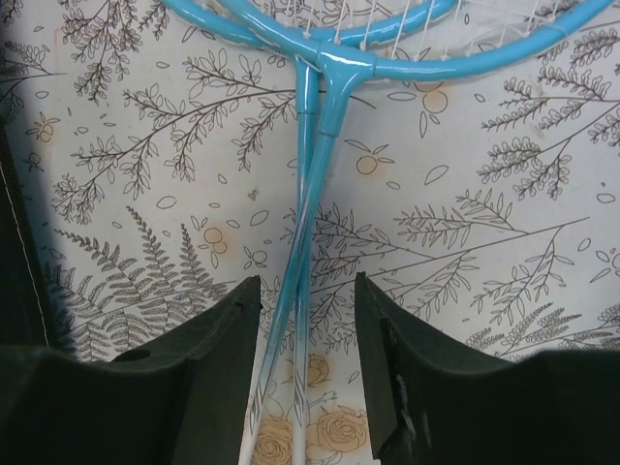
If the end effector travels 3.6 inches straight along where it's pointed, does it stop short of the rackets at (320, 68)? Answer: Nope.
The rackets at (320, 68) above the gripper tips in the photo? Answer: Yep.
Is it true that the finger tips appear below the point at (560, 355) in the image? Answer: Nope.
